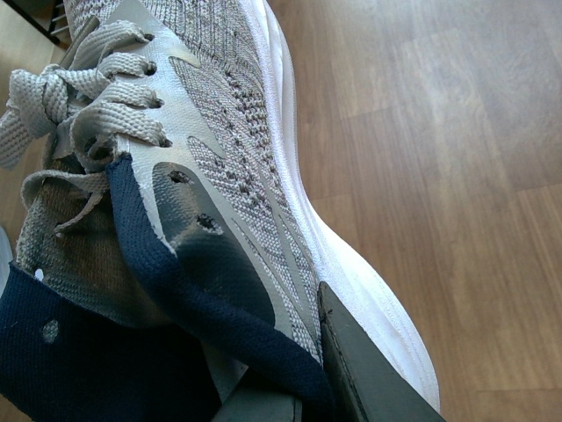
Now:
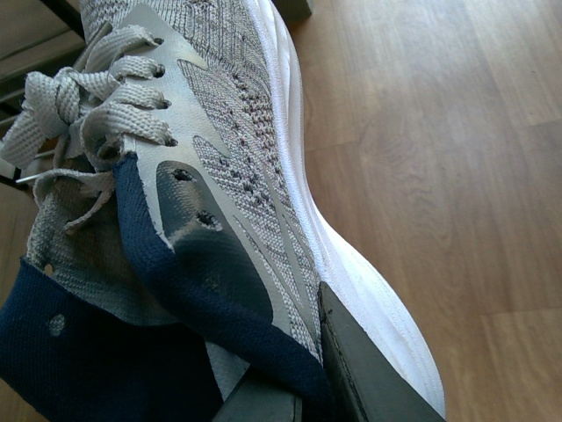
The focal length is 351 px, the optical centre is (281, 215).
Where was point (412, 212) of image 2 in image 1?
[406, 202]
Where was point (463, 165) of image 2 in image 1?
[457, 154]
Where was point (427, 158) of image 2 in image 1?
[420, 148]
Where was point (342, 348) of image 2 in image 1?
on the gripper
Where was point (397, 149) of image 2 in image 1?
[390, 138]
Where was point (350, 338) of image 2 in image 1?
on the gripper
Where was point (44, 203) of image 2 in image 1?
moved
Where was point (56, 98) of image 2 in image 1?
moved
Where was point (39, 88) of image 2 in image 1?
moved
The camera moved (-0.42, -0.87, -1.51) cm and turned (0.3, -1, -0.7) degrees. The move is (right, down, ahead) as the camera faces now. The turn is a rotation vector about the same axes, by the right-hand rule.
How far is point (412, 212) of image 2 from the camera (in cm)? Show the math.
In image 1: (406, 202)
Lens distortion: small
Corrected for the turn = (406, 202) rotated by (-0.3, 1, 0.7) degrees = (413, 205)
Parallax in y = 205 − 212 = -7 px, too small to triangulate
Depth by eye ≈ 53.3 cm
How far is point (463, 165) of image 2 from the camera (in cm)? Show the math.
In image 1: (457, 154)
Lens distortion: small
Corrected for the turn = (457, 154) rotated by (-0.3, 1, 0.7) degrees = (465, 158)
Parallax in y = 158 − 165 = -7 px, too small to triangulate
Depth by eye ≈ 53.2 cm
